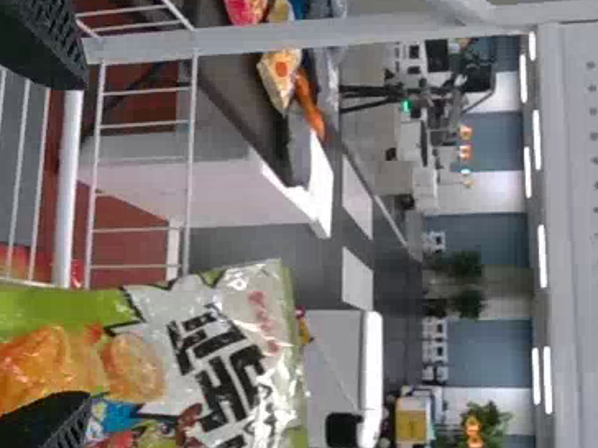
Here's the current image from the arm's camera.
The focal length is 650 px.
Operator: What depth does the camera see the surface at <102, 342> at? Use metres.
Robot: 0.39 m
Operator: What depth does the camera see the surface at <224, 184> at? Use metres.
Robot: 2.14 m
Operator: What depth does the camera see the surface at <358, 379> at? Use metres.
Robot: 3.31 m
Operator: What depth does the camera see the surface at <224, 205> at? Use metres.
Robot: 2.45 m
